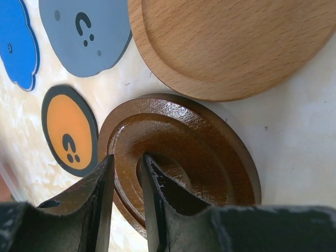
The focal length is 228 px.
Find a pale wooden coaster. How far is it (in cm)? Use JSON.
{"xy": [232, 42], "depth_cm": 9.4}
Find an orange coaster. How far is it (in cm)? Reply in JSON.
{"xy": [70, 128], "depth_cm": 20.3}
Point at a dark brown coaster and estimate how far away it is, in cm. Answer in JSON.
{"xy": [196, 152], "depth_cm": 12.0}
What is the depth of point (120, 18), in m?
0.129
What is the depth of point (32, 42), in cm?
19.5
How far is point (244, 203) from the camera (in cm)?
11.3
